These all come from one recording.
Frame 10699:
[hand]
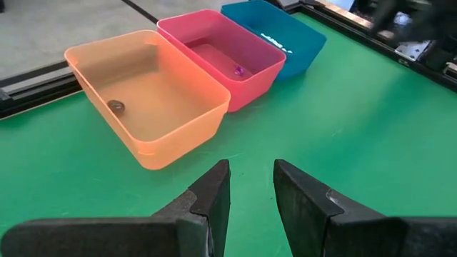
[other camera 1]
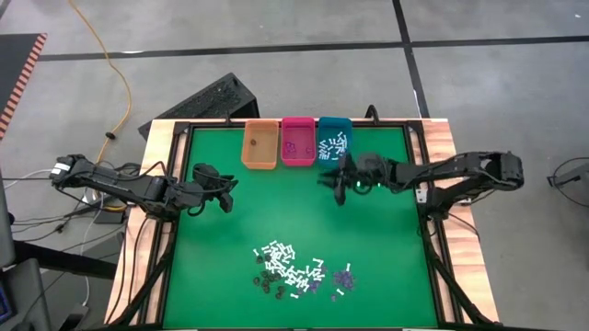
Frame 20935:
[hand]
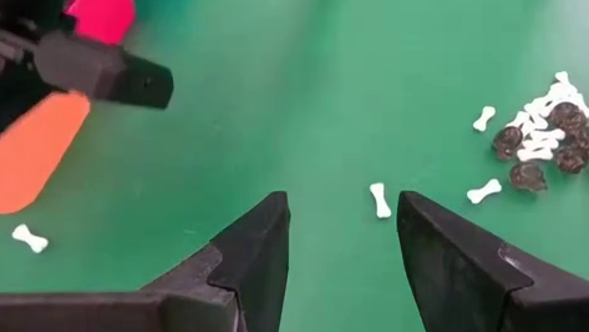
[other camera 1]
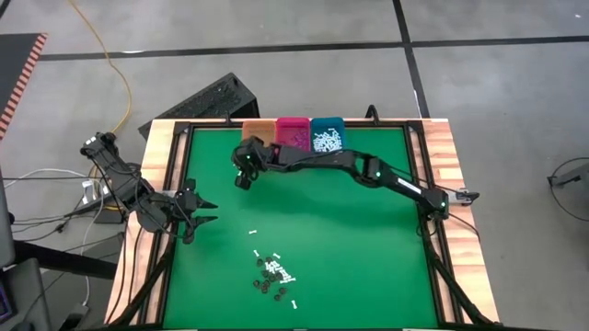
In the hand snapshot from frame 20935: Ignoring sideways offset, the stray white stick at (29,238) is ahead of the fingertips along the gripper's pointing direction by 0.12 m.
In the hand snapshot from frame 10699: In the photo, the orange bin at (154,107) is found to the left of the gripper.
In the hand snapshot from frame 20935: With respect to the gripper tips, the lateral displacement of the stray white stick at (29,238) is 0.19 m left.
